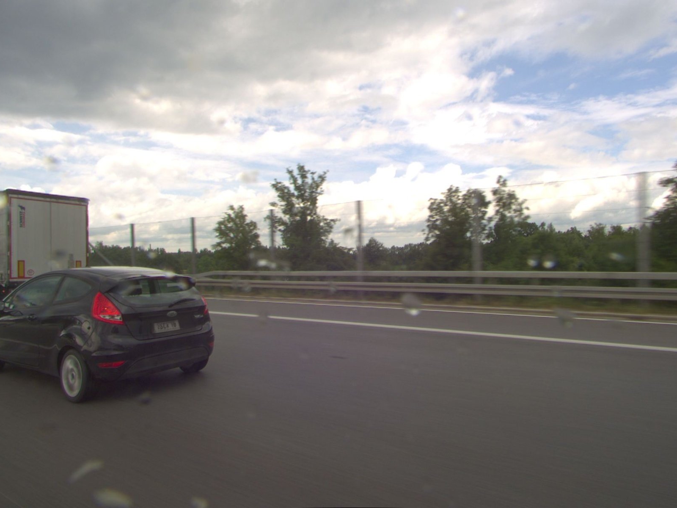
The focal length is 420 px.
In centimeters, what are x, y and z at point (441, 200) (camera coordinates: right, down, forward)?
(1197, -602, 4808)

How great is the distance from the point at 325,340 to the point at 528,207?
42.2 m

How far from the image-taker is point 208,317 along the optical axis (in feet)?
13.6

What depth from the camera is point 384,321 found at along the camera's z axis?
424 inches

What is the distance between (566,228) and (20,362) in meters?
14.1

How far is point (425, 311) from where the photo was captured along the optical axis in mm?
12812

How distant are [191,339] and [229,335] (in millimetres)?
477

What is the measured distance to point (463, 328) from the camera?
9.43m

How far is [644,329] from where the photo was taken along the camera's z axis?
9183 millimetres

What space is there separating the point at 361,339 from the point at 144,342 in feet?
16.6

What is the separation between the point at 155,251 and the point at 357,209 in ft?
47.6

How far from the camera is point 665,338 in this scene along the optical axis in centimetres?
797

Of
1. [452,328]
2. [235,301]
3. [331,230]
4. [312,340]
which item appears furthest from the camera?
[331,230]

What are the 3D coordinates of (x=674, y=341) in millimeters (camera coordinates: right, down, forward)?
(6343, 1591, 7634)

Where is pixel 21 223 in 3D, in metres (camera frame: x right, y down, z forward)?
(-10.43, -0.96, 14.00)

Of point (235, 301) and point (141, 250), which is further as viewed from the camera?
point (141, 250)

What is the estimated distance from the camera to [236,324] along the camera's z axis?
14.2ft

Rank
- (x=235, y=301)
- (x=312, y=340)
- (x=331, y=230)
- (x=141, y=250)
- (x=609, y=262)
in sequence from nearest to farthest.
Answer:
(x=312, y=340), (x=235, y=301), (x=609, y=262), (x=141, y=250), (x=331, y=230)

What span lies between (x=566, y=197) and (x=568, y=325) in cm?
523

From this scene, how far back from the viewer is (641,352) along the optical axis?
6.77 m

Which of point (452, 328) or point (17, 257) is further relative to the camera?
point (17, 257)

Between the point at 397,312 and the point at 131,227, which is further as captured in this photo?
the point at 131,227

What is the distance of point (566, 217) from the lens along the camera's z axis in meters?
13.4
